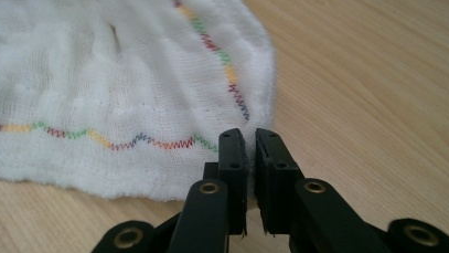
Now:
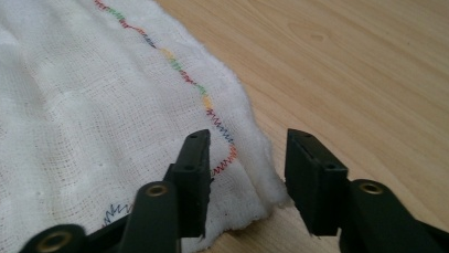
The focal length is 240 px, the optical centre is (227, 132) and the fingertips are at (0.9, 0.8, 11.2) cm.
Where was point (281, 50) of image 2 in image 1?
[292, 9]
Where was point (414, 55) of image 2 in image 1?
[398, 20]
